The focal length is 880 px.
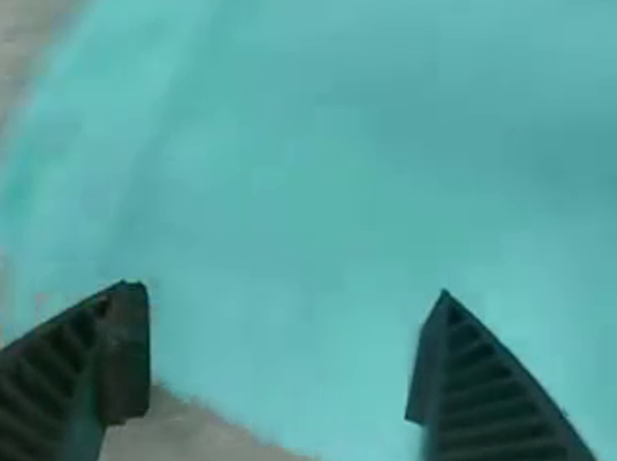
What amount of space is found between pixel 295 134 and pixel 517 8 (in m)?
0.051

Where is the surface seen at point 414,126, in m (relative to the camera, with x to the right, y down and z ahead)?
(0.022, -0.022, 0.190)

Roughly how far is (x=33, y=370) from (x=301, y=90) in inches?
3.80

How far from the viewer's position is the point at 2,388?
0.339 feet

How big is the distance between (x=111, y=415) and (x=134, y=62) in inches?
3.40

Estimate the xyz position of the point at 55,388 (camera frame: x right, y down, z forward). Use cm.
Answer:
(-3.1, 2.0, 10.8)

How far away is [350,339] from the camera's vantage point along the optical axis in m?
0.202

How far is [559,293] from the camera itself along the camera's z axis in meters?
0.204

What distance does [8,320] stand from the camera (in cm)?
19.1

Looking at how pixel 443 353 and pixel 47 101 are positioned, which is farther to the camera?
pixel 47 101

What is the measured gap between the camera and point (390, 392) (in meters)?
0.207

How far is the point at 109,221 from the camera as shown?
7.36 inches

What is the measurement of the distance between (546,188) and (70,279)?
0.340 feet

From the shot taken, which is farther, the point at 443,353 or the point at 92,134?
the point at 92,134

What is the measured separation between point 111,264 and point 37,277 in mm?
16

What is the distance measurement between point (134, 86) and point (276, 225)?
0.043 metres

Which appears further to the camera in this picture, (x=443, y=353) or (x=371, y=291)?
(x=371, y=291)

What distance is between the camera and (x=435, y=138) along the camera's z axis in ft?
0.627

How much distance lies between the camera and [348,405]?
0.207 m

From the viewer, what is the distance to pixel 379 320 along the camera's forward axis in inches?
7.94

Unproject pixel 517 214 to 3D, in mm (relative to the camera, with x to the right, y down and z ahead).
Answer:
(44, -4, 198)
